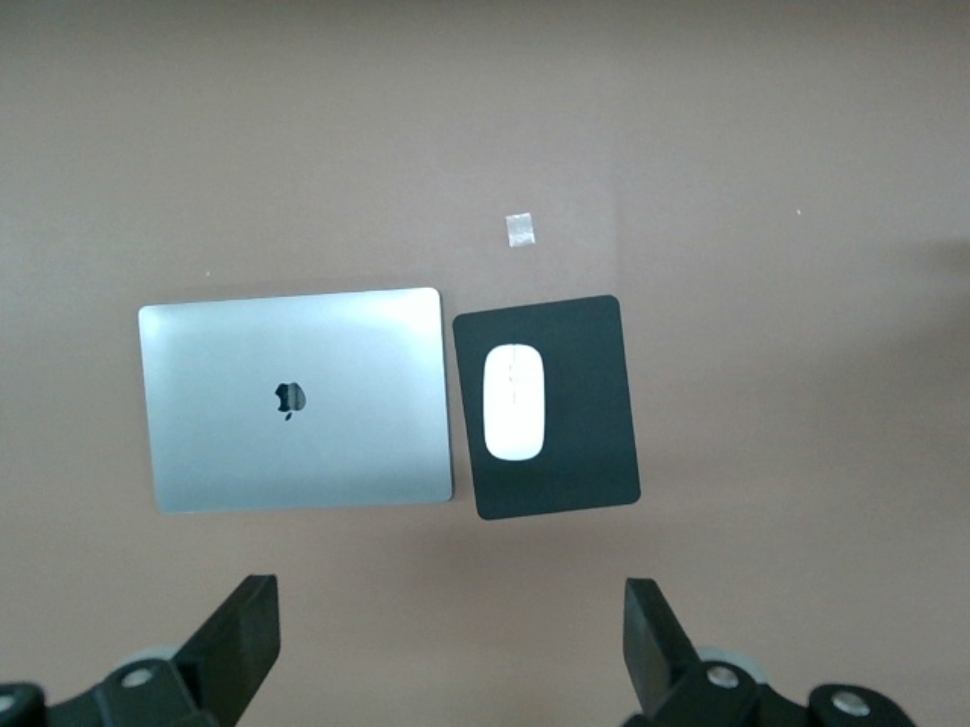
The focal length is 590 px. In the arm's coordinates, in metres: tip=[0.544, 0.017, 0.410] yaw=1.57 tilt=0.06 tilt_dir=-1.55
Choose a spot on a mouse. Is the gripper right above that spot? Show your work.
Mouse: at (513, 386)
Going straight down, the gripper lands at: (505, 396)
Gap right in the picture ≈ 0.008 m
Gap up in the picture ≈ 0.009 m
Picture right, in the arm's axes = (cos(yaw), sin(yaw)) = (cos(1.57), sin(1.57)) = (0.001, 1.000)
Picture up, in the arm's axes = (-sin(yaw), cos(yaw)) = (-1.000, 0.001)
Move = gap right × picture right + gap up × picture up = 0.008 × (0.001, 1.000) + 0.009 × (-1.000, 0.001) = (-0.009, 0.008) m
Goal = tip + move = (0.544, 0.017) + (-0.009, 0.008) = (0.535, 0.025) m
Length of the move = √((-0.009)² + 0.008²) = 0.012 m
Lined up (within 0.02 m)? 0.012 < 0.02, so yes
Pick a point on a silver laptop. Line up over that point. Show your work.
Silver laptop: at (300, 400)
Going straight down, the gripper lands at: (505, 396)
Gap right in the picture ≈ -0.201 m
Gap up in the picture ≈ -0.001 m
Picture right, in the arm's axes = (cos(yaw), sin(yaw)) = (cos(1.57), sin(1.57)) = (0.001, 1.000)
Picture up, in the arm's axes = (-sin(yaw), cos(yaw)) = (-1.000, 0.001)
Move = gap right × picture right + gap up × picture up = -0.201 × (0.001, 1.000) + (-0.001) × (-1.000, 0.001) = (0.001, -0.201) m
Goal = tip + move = (0.544, 0.017) + (0.001, -0.201) = (0.545, -0.184) m
Length of the move = √(0.001² + (-0.201)²) = 0.201 m
Already lined up (within 0.02 m)? 0.201 ≥ 0.02, so no
